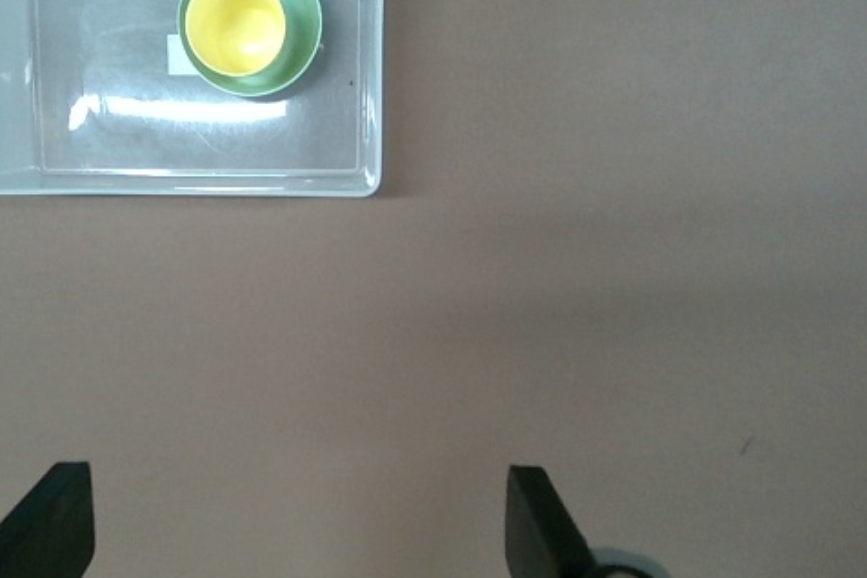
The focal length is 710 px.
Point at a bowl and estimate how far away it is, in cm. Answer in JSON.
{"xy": [298, 53], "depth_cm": 58.0}
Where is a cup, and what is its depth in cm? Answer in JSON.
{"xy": [239, 20], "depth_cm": 55.6}
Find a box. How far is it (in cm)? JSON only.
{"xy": [104, 0], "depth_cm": 62.1}
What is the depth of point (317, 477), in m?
0.676
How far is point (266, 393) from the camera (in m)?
0.666
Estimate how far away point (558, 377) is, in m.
0.661
